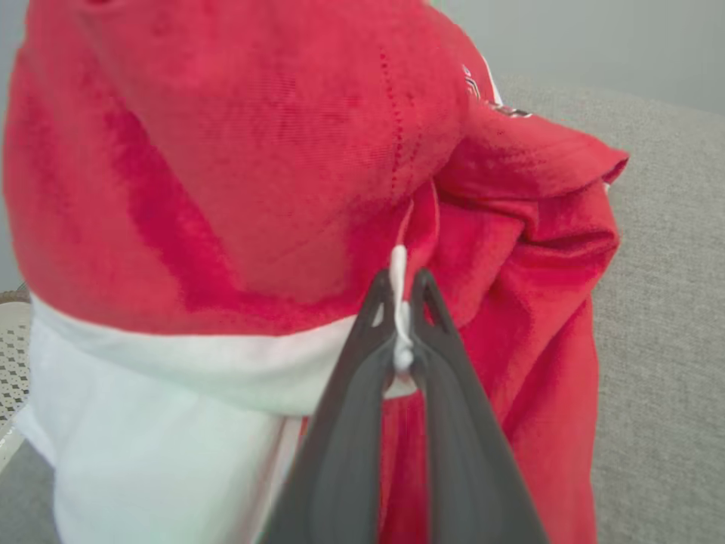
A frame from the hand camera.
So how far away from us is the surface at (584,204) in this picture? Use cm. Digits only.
13.0
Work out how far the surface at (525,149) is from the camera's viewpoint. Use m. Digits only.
0.113
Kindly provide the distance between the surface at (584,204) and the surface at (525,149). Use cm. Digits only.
3.8
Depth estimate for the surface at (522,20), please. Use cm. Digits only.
47.2
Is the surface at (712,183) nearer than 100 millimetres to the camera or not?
Nope
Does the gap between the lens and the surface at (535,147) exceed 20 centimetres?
Nope
